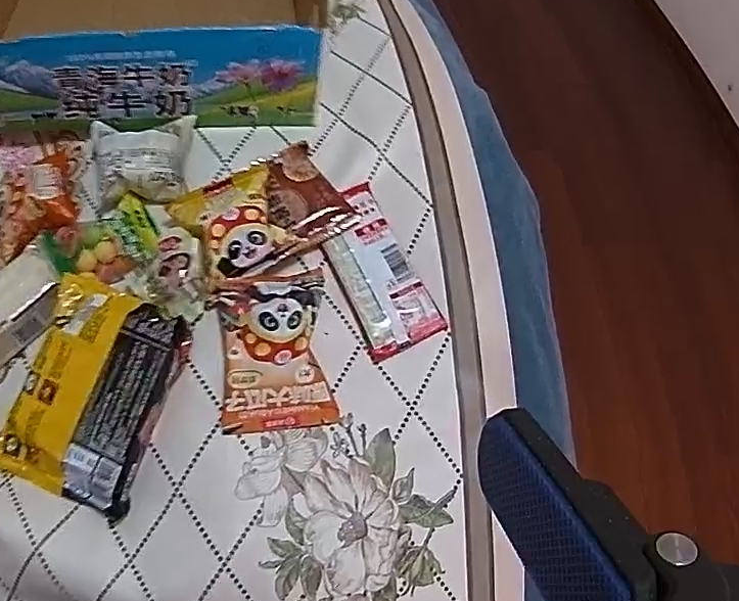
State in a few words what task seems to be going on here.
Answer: Sorting or packing snacks
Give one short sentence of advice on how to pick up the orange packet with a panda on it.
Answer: Grip it gently so the contents aren't crushed and the wrapper doesn't tear.
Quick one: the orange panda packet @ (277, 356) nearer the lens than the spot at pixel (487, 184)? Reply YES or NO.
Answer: YES
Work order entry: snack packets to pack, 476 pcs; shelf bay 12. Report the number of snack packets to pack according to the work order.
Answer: 476 pcs
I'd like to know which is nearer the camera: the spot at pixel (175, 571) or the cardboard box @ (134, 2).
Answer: The spot at pixel (175, 571)
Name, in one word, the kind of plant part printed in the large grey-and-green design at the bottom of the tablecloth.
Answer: Flower
